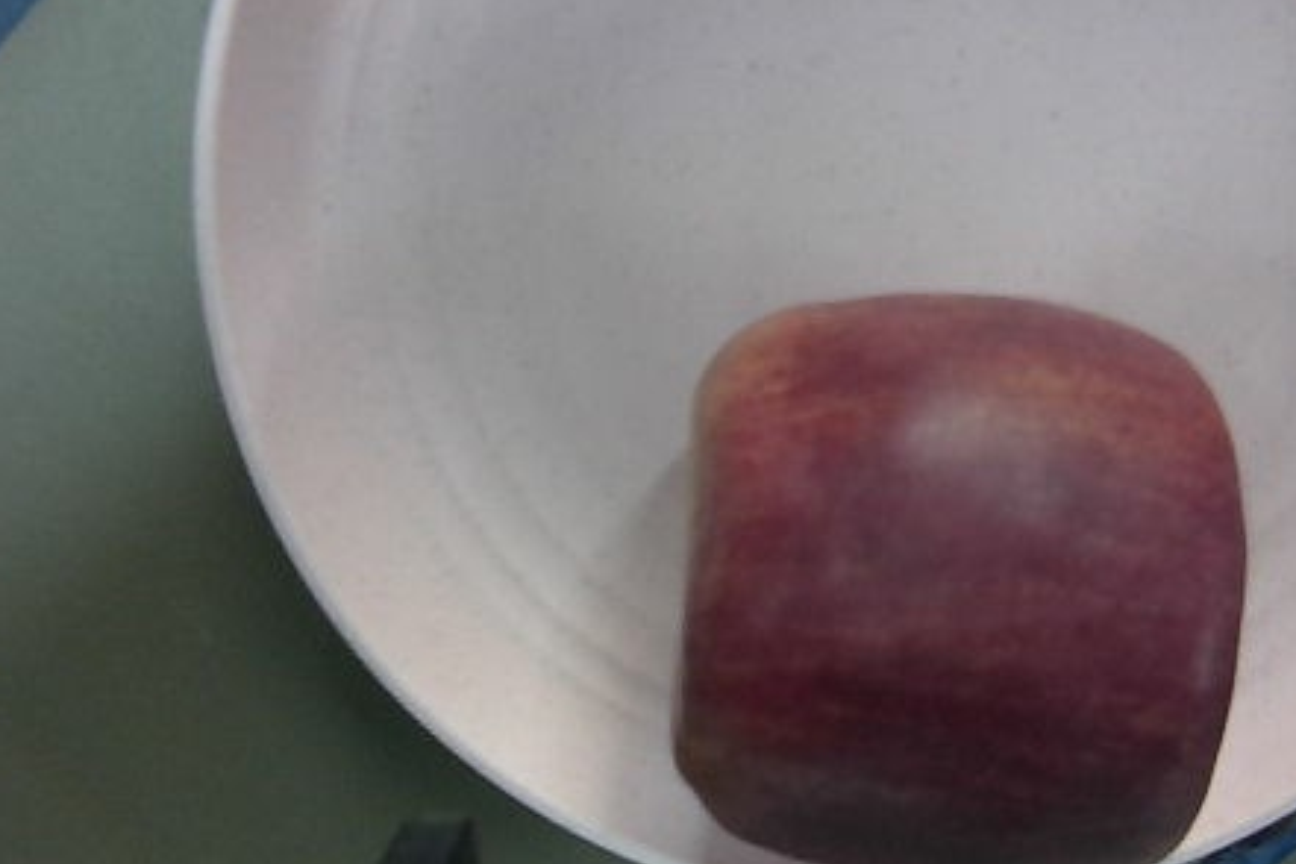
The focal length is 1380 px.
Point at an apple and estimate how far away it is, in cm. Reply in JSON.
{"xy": [971, 571], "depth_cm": 14.8}
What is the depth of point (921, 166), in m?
0.203
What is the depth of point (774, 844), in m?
0.168
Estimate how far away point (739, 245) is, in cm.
20.6
